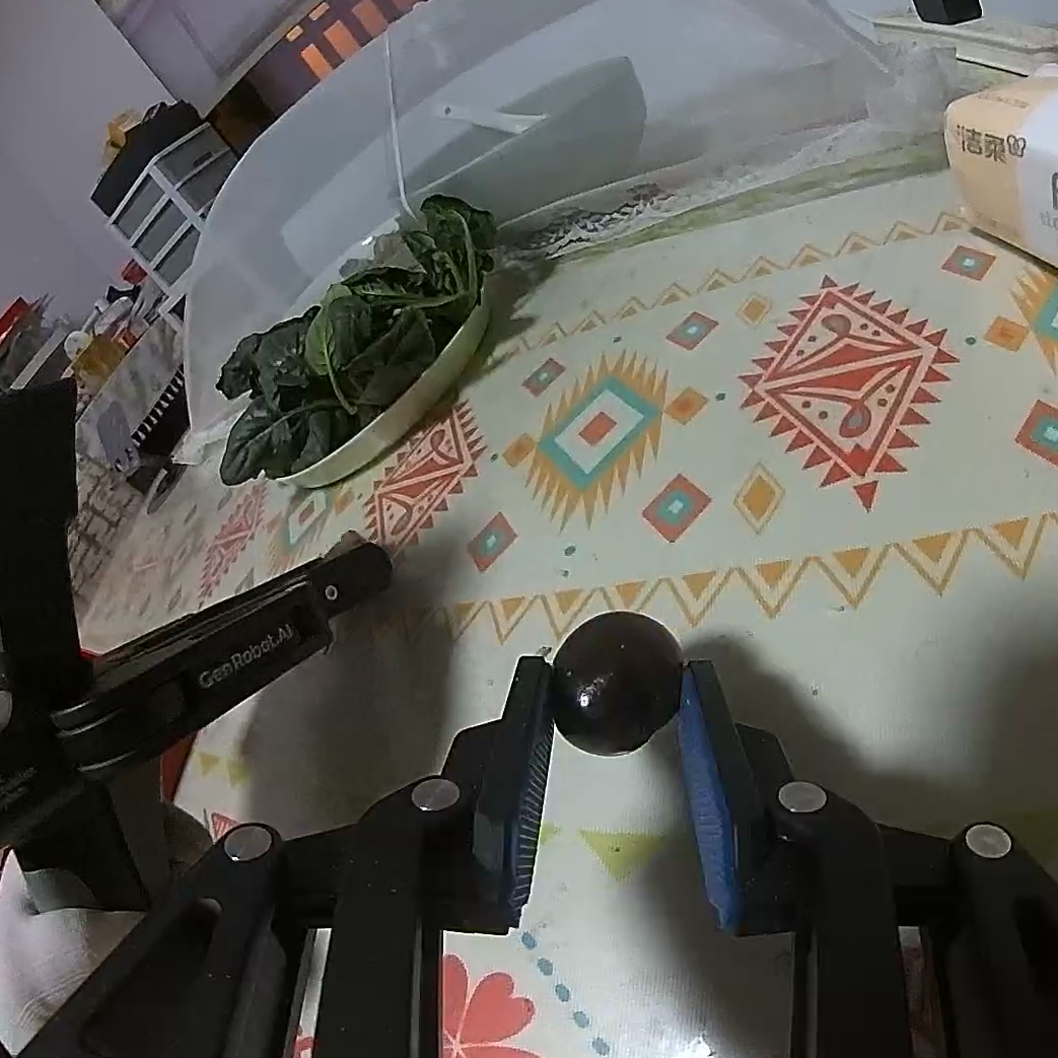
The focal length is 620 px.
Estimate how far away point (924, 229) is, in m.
0.209
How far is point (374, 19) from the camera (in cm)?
107.1
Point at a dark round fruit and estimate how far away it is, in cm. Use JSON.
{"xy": [615, 673], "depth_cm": 11.4}
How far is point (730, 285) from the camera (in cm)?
24.5
